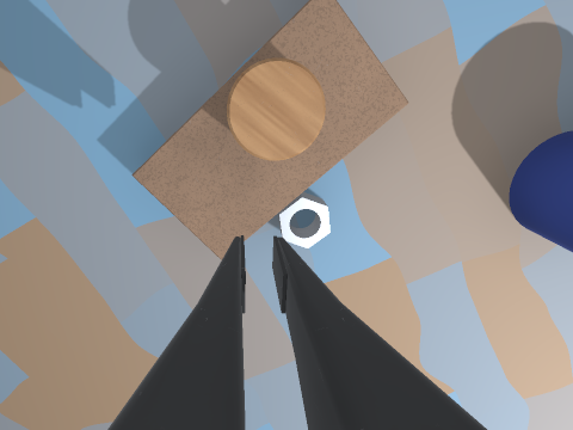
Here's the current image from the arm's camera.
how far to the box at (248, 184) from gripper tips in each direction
left 0.3 cm; up 1.7 cm; forward 6.2 cm

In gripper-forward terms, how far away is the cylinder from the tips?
2.9 cm

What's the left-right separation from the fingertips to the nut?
right 4.0 cm

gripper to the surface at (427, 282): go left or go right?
right

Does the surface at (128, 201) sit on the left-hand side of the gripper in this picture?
yes

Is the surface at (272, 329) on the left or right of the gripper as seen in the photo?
right

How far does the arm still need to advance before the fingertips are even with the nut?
8.0 cm

